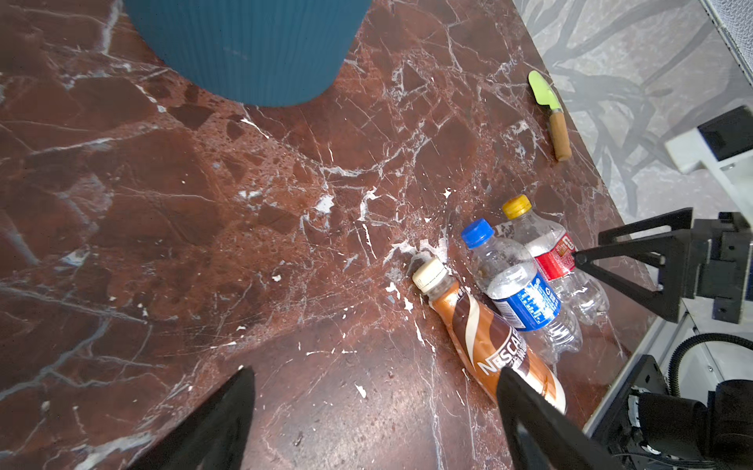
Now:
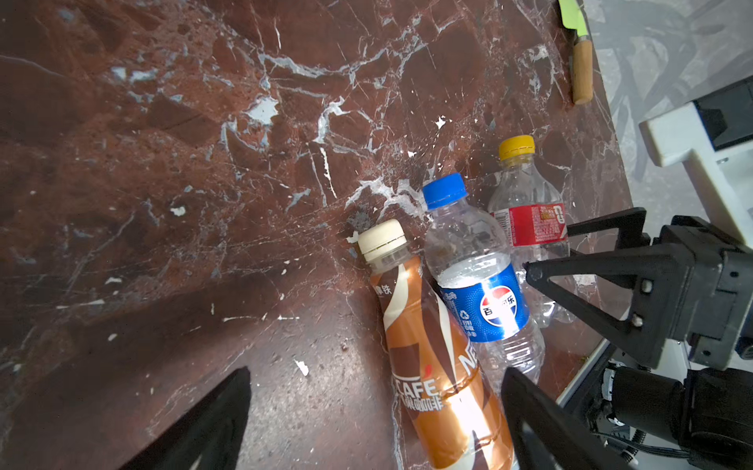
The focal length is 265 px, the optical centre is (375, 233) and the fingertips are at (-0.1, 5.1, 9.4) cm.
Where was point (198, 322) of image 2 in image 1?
[290, 356]
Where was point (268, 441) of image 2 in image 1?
[340, 450]
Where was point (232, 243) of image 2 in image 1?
[309, 297]
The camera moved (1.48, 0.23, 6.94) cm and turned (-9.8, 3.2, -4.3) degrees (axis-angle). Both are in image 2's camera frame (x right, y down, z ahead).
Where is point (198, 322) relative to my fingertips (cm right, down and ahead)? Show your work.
Match in image 1: (290, 356)
Lens distortion: small
With the camera's turn undone = (290, 356) rotated by (9.8, -3.2, 4.3) degrees = (272, 300)
Disparity in x = 272 - 198 = 74 px
Pixels from centre = 272 - 375 = -103 px
Depth = (focal length * move right - pixels from centre * move ahead) / disparity = (265 * 1.48 - (-103) * 6.94) / 74 = (392.2 - (-714.82)) / 74 = 1107.02 / 74 = 15.0 cm
Right of the camera ≈ -10.1 cm
Down from the camera ≈ 4.7 cm
From the fingertips = (right, down, depth) - fingertips = (-10.1, 4.7, 15.0) - (-0.1, 5.1, 9.4) = (-10.0, -0.4, 5.6) cm
Would closing now pinch that exact spot? no
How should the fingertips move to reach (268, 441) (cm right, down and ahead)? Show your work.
Match in image 1: (340, 450)
Lens distortion: small
With the camera's turn undone = (340, 450) rotated by (9.8, -3.2, 4.3) degrees = (317, 381)
Disparity in y = 381 - 441 = -60 px
Pixels from centre = 381 - 233 = 148 px
Depth = (focal length * move down - pixels from centre * move ahead) / disparity = (265 * 0.23 - 148 * 6.94) / (-60) = (60.95 - 1027.12) / (-60) = -966.17 / (-60) = 16.1 cm
Right of the camera ≈ -6.5 cm
Down from the camera ≈ 11.9 cm
From the fingertips = (right, down, depth) - fingertips = (-6.5, 11.9, 16.1) - (-0.1, 5.1, 9.4) = (-6.4, 6.8, 6.7) cm
Would closing now pinch that exact spot? no
